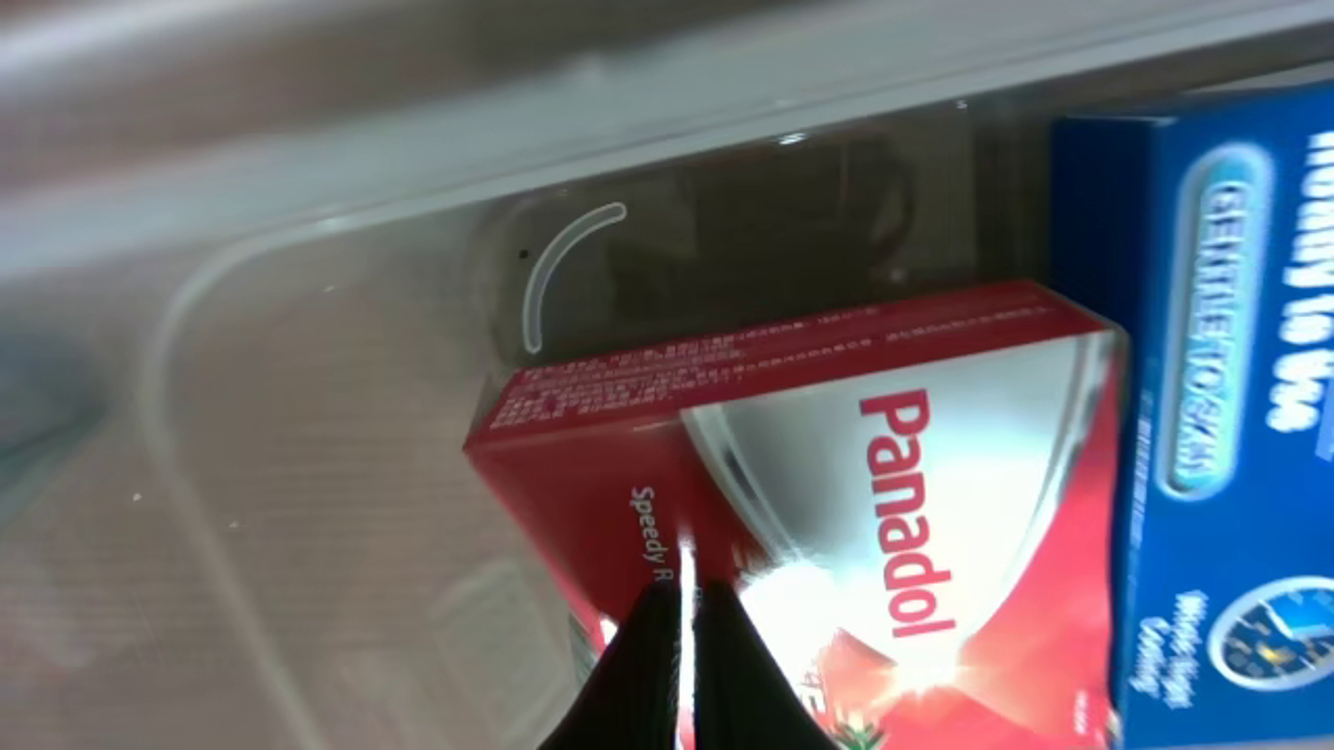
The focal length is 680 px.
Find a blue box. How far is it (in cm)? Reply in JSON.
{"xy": [1193, 180], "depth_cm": 7.4}
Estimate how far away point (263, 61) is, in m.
0.109
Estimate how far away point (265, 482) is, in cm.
14.0
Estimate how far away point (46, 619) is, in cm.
16.0
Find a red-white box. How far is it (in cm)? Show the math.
Pixel: (863, 448)
Edge pixels: (513, 515), (1109, 515)
Size in pixels = 1109 − 513 = 596 px
True size ≈ 8.2 cm
Depth = focal length × true size ÷ size in pixels = 680 × 8.2 ÷ 596 = 9.4 cm
